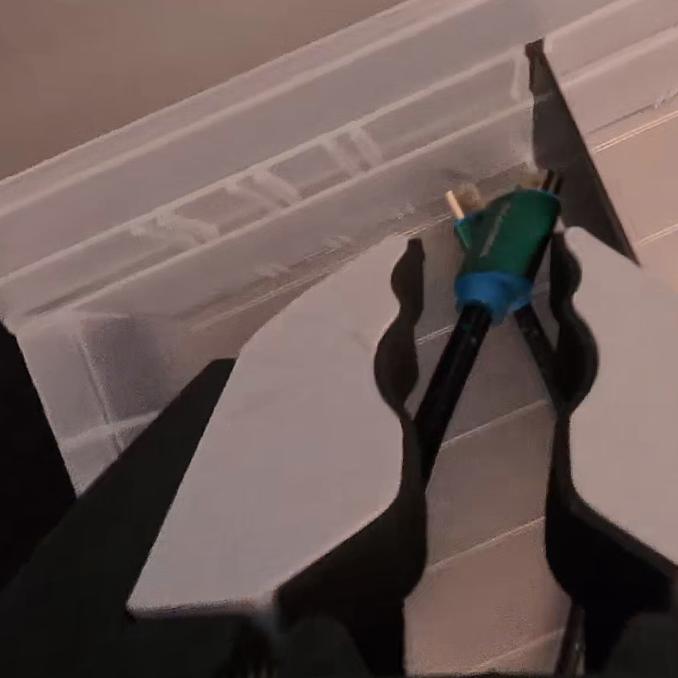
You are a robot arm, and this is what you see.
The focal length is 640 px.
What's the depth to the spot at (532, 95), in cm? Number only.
14.9

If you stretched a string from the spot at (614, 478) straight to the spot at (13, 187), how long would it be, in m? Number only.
0.116

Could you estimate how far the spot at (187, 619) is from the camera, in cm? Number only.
7.0

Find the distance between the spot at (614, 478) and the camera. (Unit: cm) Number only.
7.1

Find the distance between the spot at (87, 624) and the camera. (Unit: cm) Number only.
7.1

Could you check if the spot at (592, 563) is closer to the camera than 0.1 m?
Yep

